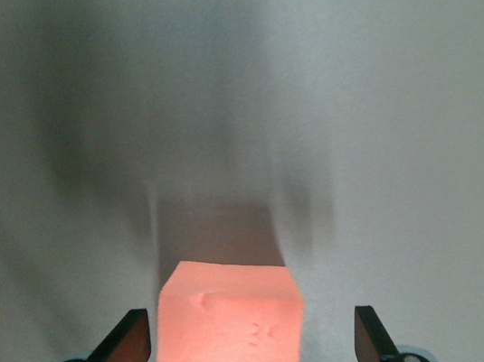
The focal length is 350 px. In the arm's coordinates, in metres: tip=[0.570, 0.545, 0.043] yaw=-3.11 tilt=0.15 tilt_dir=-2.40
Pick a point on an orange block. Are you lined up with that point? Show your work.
Orange block: pixel (231, 318)
Spot straight below the gripper: (253, 320)
Gap right in the image ~ -0.011 m
Gap up in the image ~ 0.007 m
Image right, in the arm's axes = (cos(yaw), sin(yaw)) = (cos(-3.11), sin(-3.11)) = (-1.000, -0.032)
Image up, in the arm's axes = (-sin(yaw), cos(yaw)) = (0.032, -1.000)
Move = gap right * image right + gap up * image up = -0.011 * (-1.000, -0.032) + 0.007 * (0.032, -1.000) = (0.011, -0.007) m
Goal = tip + move = (0.570, 0.545) + (0.011, -0.007) = (0.581, 0.538) m
Distance to move = sqrt(0.011**2 + (-0.007)**2) = 0.013 m
Lined up (within 0.02 m)? 0.013 < 0.02, so yes
